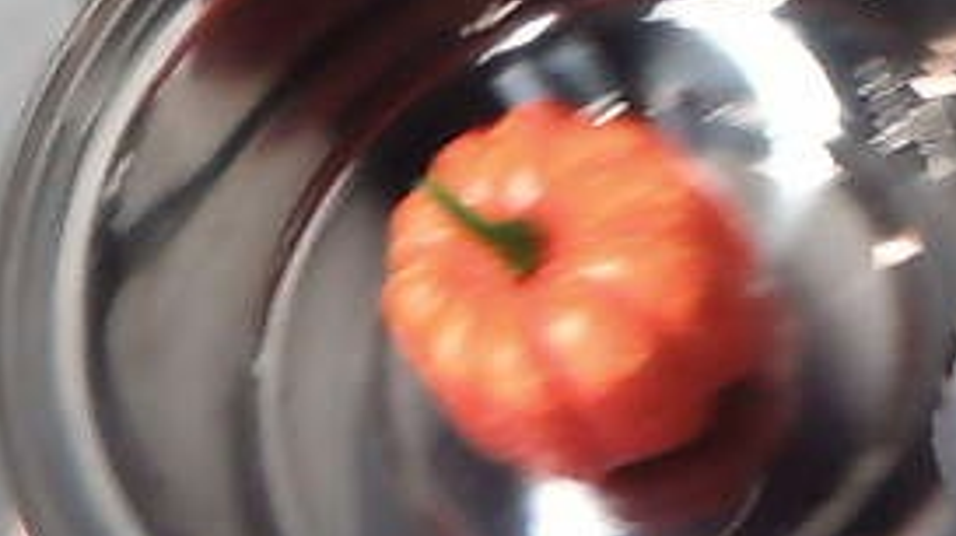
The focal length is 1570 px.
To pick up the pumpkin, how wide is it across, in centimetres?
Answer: 8.1 cm
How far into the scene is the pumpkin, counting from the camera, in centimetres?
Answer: 31.3 cm
